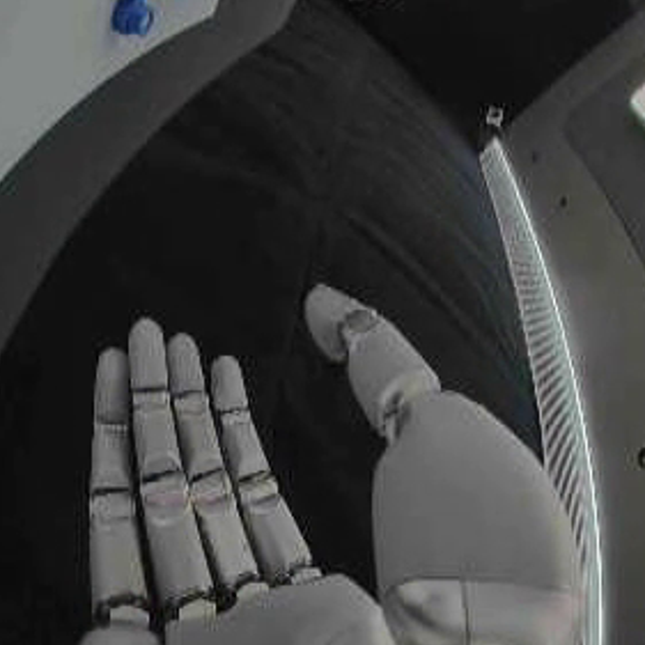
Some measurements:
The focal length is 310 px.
<question>How far away from the viewer does the surface at column 540, row 164 sit?</question>
<answer>1.90 metres.</answer>
<question>The surface at column 389, row 131 is further than the surface at column 395, row 212 by how much?</question>
<answer>0.32 metres.</answer>
<question>Depth of the surface at column 315, row 81 from the viewer?</question>
<answer>1.29 metres.</answer>
<question>Determine the distance from the surface at column 389, row 131 to the surface at column 453, row 221.</question>
<answer>0.49 metres.</answer>
<question>How far away does the surface at column 462, row 187 sit from the point where this was shot?</question>
<answer>1.87 metres.</answer>
<question>How far away does the surface at column 453, row 221 sit from the point where this was shot?</question>
<answer>1.53 metres.</answer>
